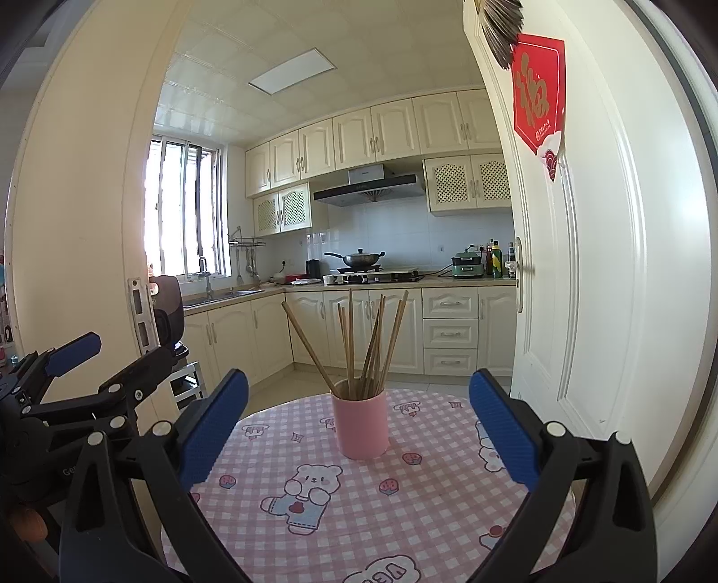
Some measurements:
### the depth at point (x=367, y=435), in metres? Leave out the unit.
0.35

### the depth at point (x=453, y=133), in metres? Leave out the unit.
1.76

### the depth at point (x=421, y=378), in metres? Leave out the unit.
2.01

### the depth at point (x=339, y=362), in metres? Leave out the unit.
2.29

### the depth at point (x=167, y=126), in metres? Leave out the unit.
1.67

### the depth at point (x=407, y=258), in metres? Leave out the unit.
2.45

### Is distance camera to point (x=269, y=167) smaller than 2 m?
No

